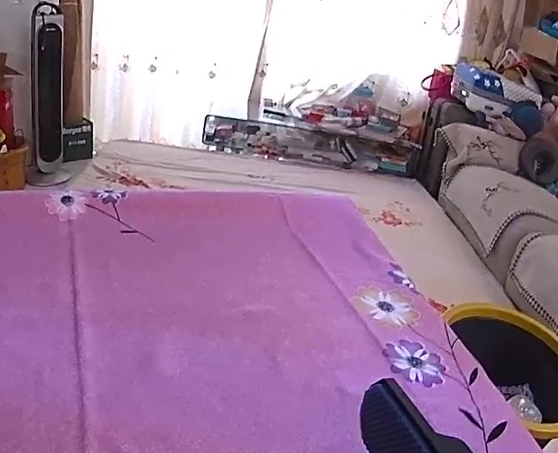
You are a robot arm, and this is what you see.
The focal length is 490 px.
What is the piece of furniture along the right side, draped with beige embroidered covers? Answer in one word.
Sofa
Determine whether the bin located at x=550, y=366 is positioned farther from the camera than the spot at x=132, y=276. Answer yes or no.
Yes
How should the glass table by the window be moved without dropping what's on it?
Clear the items off it first, then lift it gently and keep it level.
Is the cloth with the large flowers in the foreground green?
No, that cloth is pinkish purple.
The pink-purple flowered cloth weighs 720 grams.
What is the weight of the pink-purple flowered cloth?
720 grams
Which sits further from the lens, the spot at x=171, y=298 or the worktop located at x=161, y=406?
The spot at x=171, y=298
